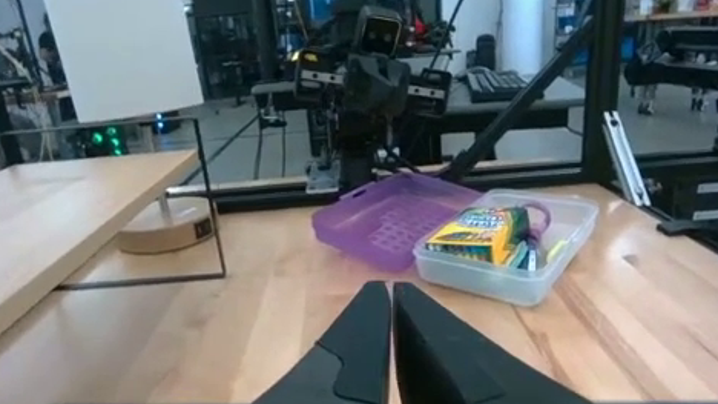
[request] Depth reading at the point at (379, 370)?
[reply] 2.6 inches
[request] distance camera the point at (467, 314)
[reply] 17.3 inches
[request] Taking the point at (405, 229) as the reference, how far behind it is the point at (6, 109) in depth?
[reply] 118.2 inches
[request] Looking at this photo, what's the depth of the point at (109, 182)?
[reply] 16.4 inches
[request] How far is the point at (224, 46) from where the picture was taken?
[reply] 166.0 inches
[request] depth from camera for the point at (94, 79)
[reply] 22.4 inches
